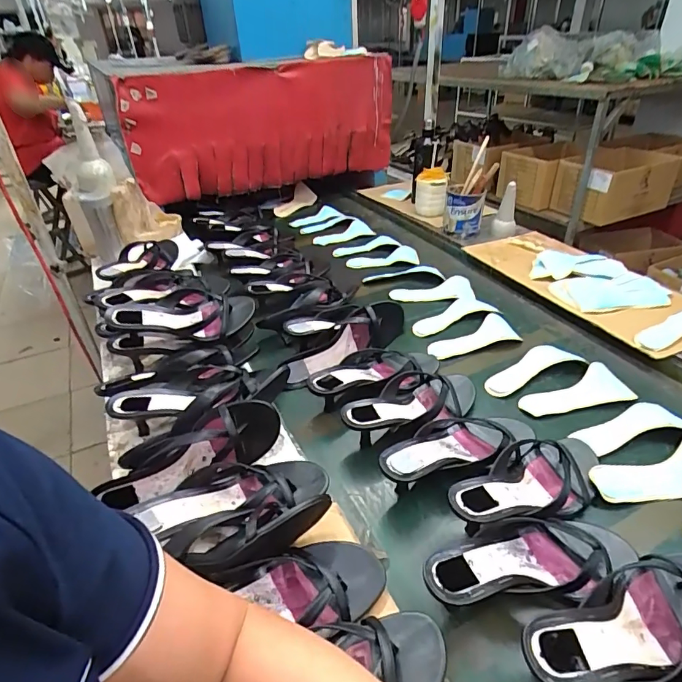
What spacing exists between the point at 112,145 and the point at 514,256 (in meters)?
1.12

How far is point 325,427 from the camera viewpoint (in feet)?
2.21

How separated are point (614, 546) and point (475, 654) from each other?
0.20 meters

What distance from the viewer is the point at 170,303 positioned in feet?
2.55

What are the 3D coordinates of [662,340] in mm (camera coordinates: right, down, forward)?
(565, -2, 785)

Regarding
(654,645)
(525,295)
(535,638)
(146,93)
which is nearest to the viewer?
(535,638)

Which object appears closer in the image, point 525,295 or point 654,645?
point 654,645

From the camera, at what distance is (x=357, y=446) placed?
636 millimetres

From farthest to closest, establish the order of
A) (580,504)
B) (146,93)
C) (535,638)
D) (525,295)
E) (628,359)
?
(146,93) > (525,295) > (628,359) > (580,504) > (535,638)

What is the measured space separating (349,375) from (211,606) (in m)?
0.47

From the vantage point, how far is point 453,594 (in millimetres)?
410

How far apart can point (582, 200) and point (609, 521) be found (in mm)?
2096

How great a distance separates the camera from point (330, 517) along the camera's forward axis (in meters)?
0.51

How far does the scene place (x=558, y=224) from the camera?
2.37 metres

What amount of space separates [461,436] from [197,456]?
1.179 feet

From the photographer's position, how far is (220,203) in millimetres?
1394

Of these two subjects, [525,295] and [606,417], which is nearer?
[606,417]

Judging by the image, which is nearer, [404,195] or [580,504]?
[580,504]

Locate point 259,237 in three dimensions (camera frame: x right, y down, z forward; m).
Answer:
(-0.226, -0.289, 1.238)

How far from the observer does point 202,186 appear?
1.33 m

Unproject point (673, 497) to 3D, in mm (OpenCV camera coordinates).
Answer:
(409, 193, 549)

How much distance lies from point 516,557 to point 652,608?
128 millimetres

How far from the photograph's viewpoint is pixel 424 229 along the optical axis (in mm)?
1321
